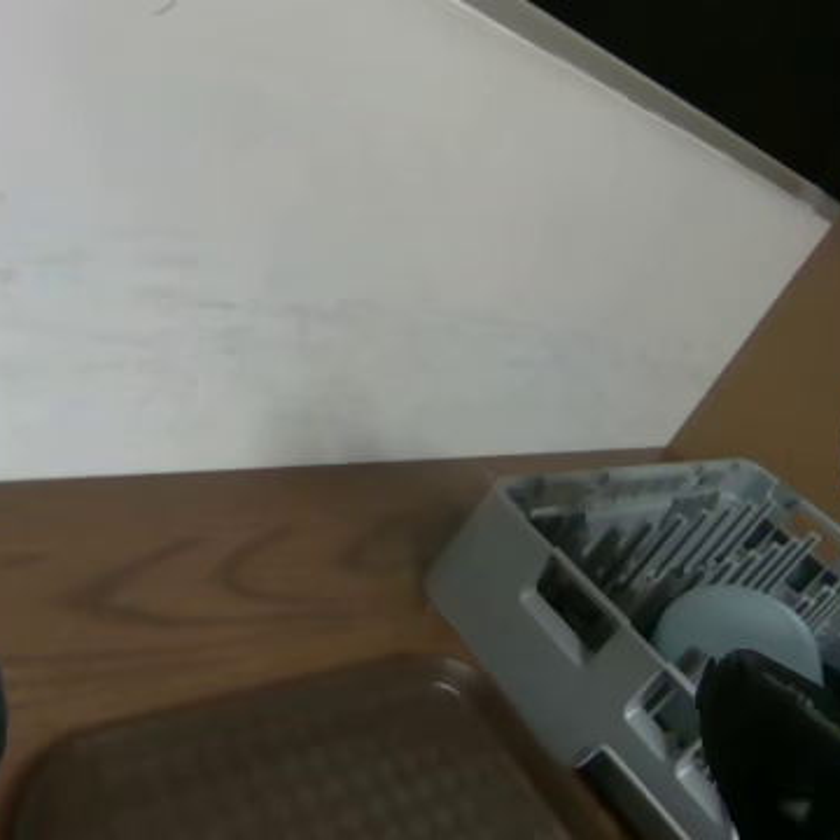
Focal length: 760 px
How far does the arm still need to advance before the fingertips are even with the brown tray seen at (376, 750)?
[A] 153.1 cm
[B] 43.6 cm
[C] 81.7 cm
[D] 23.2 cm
D
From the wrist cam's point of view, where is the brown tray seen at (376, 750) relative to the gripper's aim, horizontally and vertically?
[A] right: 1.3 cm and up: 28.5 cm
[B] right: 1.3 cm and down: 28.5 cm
B
